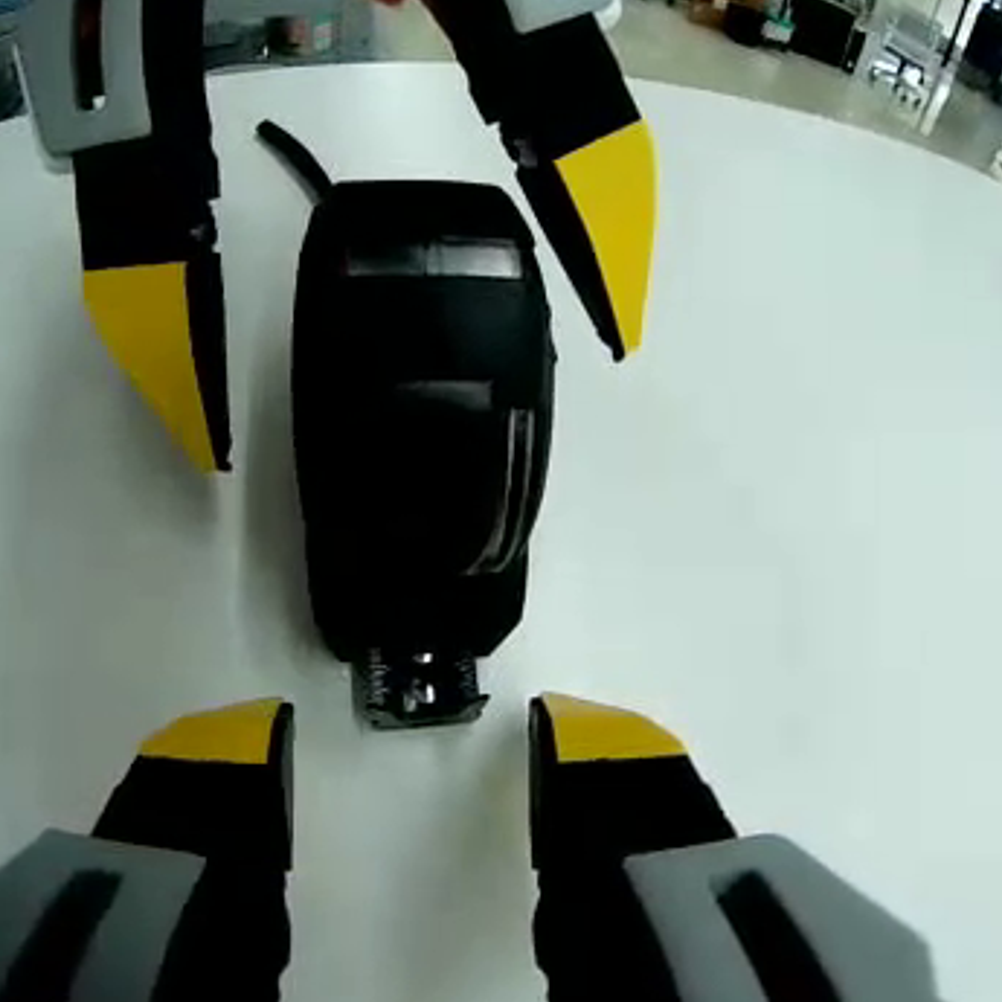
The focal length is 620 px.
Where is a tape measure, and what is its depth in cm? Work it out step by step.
Location: (416, 425)
Opposite edges: (294, 431), (552, 406)
Span in the image = √((552 - 294)² + (431 - 406)²) = 259 px
Real span ≈ 4.3 cm
Depth = focal length · real span / span in the image = 620 · 4.3 / 259 = 10.3 cm
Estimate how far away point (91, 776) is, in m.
0.11
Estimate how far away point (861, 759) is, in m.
0.12
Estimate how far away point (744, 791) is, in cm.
11.5
